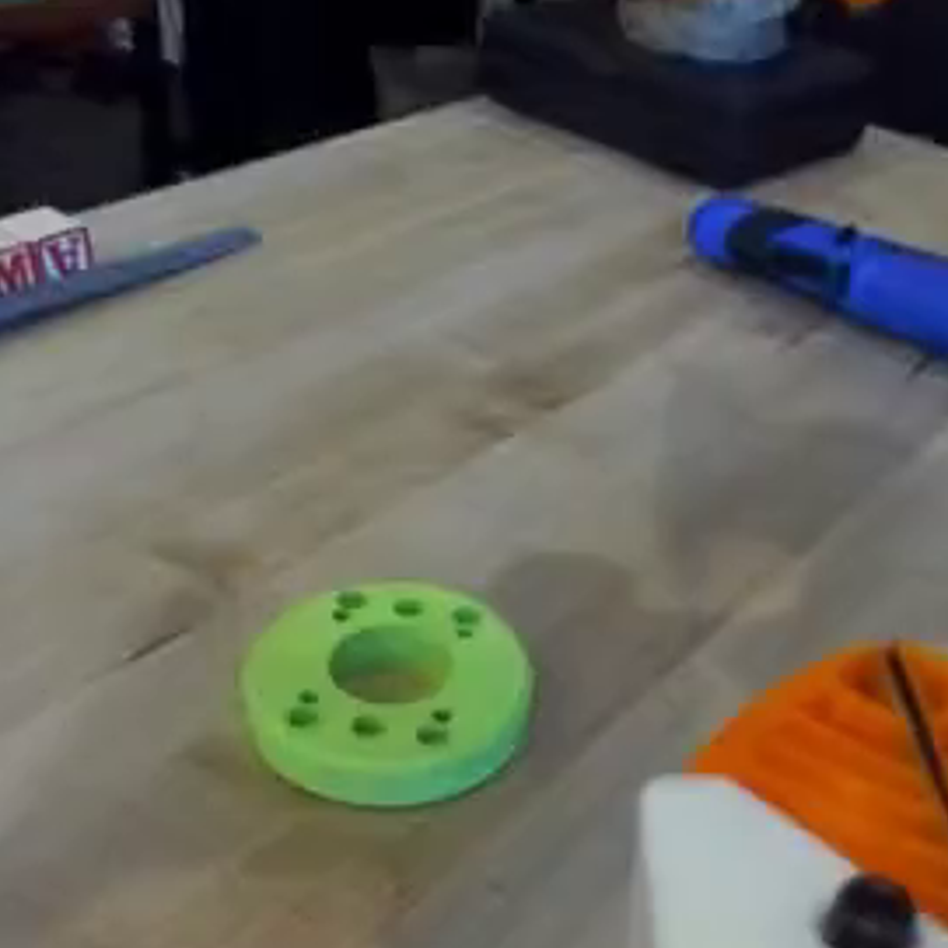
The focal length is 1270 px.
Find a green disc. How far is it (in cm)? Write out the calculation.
Position in the image: (383, 673)
Endpoints: (243, 694), (529, 694)
Span in pixels = 529 − 243 = 286 px
Actual span ≈ 8.6 cm
Depth = focal length × actual span / span in pixels = 1270 × 8.6 / 286 = 38.2 cm
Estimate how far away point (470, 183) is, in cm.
78.4
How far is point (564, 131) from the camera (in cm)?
87.2
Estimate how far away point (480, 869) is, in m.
0.361
